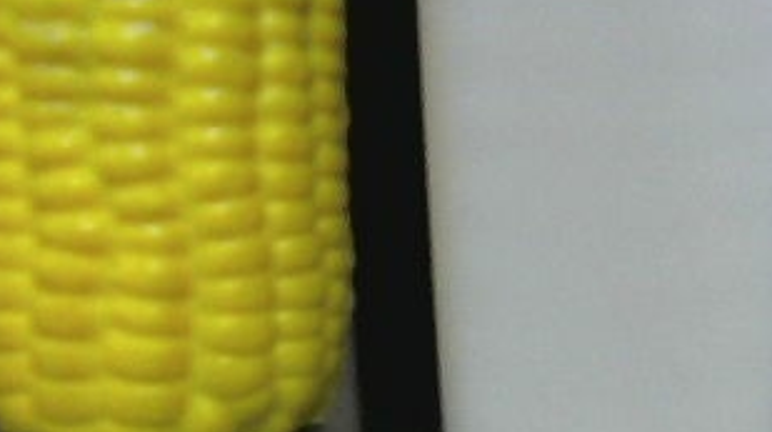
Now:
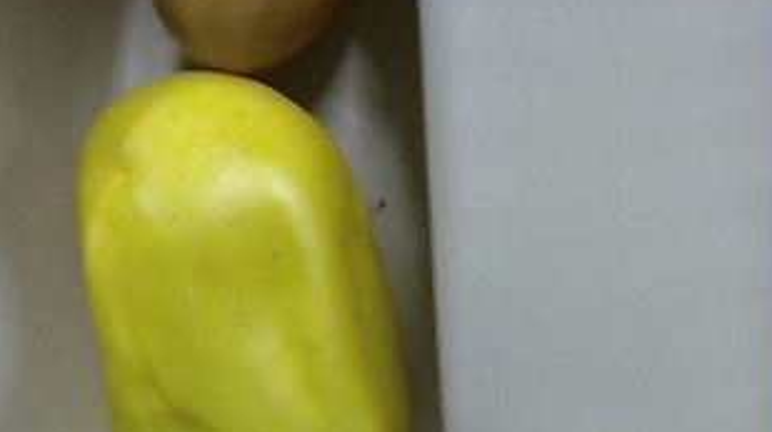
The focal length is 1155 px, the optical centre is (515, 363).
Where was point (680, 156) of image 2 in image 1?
moved
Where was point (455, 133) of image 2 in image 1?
moved
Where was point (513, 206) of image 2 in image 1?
moved
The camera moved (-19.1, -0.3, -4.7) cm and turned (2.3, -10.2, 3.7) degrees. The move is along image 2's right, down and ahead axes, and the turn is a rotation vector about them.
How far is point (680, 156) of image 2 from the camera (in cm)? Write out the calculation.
In image 1: it moved, so can't triangulate
Estimated depth ~ 10.8 cm
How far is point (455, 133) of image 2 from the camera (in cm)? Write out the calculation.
In image 1: it moved, so can't triangulate
Estimated depth ~ 11.3 cm
